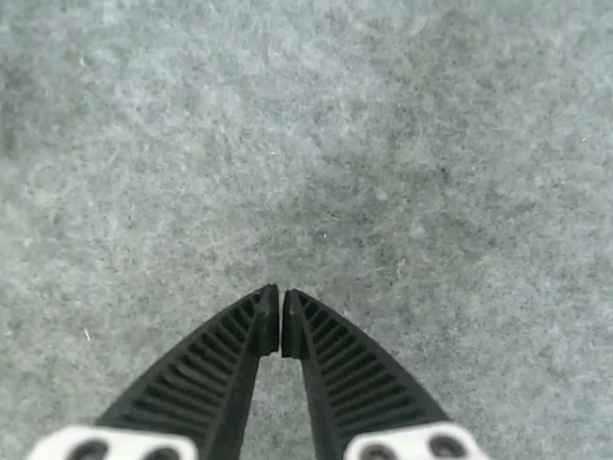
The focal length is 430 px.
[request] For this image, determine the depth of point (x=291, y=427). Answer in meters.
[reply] 0.148 m or so.
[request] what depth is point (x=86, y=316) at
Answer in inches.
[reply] Estimated at 5.7 in.
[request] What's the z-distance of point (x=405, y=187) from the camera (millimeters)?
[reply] Its depth is about 150 mm.
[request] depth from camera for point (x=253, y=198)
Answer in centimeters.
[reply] That's 14.7 cm.
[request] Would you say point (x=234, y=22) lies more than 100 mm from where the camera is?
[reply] Yes.
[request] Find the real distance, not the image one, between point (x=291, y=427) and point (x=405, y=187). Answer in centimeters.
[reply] I'd say 9.1 cm.
